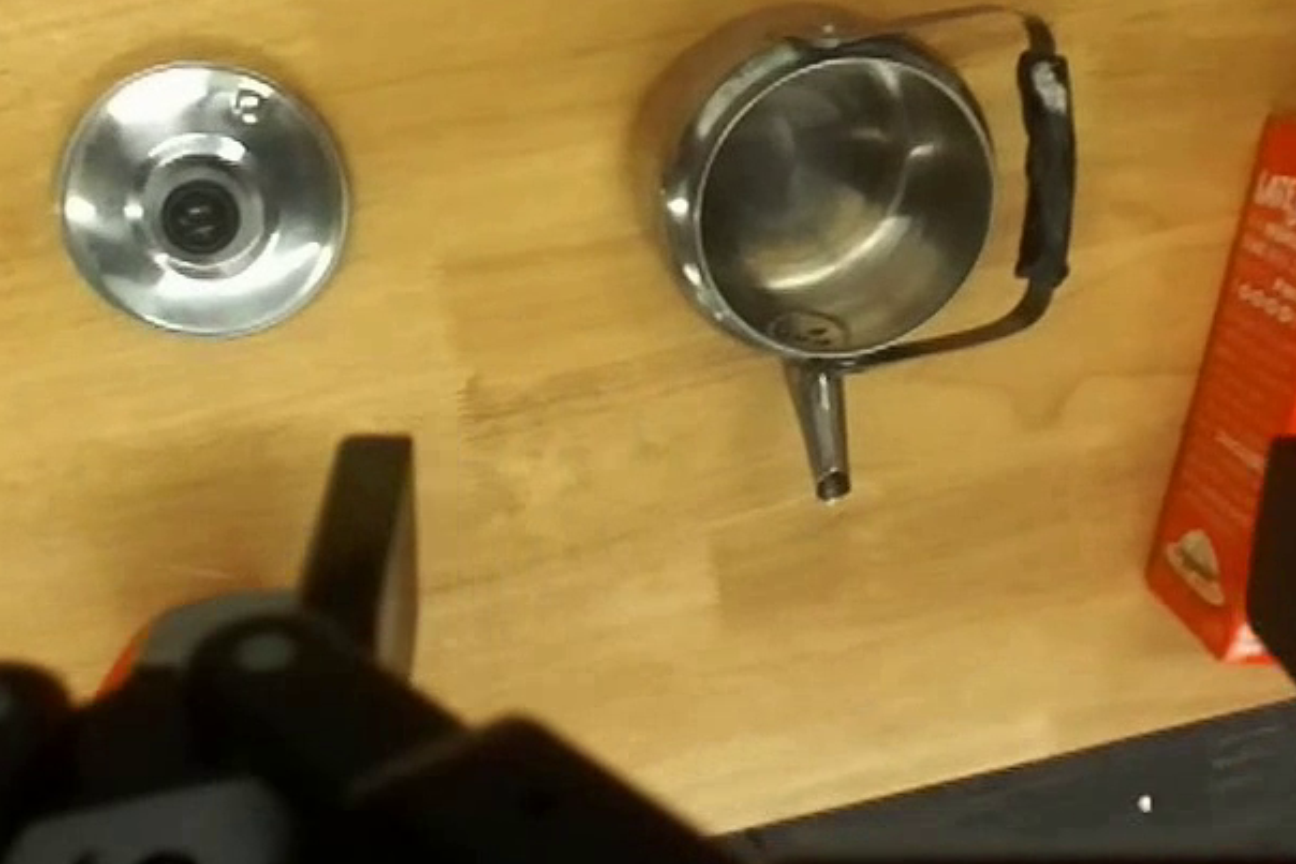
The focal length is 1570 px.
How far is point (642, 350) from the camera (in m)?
0.576
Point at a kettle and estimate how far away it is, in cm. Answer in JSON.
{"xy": [812, 133], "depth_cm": 55.0}
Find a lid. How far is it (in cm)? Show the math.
Position in the image: (202, 187)
Opposite edges: (59, 200), (346, 200)
Apparent size = 346 - 59 = 287 px
Physical size ≈ 9.3 cm
Depth = focal length × physical size / apparent size = 1570 × 9.3 / 287 = 50.9 cm
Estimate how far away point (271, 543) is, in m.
0.584
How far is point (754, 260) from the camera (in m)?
0.556
